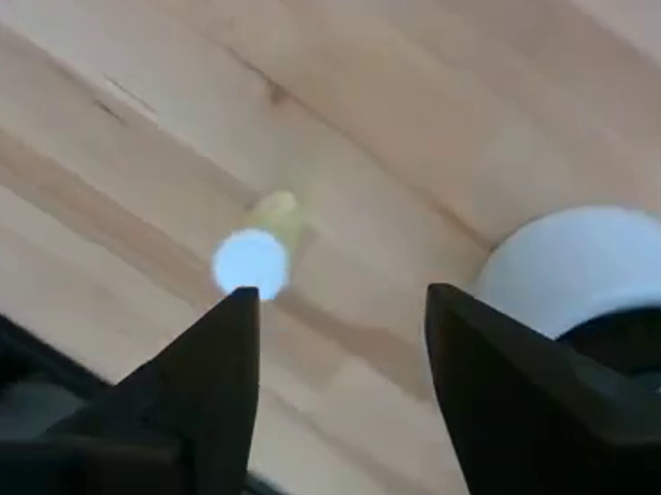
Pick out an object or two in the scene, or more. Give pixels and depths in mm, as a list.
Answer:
- white plant pot (642,282): 176 mm
- white-capped medicine bottle (252,262): 202 mm

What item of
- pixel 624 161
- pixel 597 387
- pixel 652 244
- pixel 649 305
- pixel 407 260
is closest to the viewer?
pixel 597 387

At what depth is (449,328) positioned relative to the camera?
103 mm

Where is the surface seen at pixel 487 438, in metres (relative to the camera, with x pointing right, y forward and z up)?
(0.023, 0.089, -0.028)

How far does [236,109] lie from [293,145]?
1.12 inches

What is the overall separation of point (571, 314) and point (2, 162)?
254 mm

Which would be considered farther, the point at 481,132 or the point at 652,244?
the point at 481,132

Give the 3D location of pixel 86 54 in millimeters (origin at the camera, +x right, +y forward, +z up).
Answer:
(-106, 241, 84)

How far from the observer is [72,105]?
252 mm

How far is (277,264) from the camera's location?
20.3 cm

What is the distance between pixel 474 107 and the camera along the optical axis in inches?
9.01

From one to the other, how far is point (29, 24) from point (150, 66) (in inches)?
2.26

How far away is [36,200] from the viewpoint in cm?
27.4

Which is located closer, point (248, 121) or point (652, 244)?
point (652, 244)

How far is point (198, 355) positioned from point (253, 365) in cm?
1.7

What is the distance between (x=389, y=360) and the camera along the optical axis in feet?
0.925

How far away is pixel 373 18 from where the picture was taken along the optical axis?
0.722 feet

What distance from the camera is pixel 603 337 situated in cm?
18.5
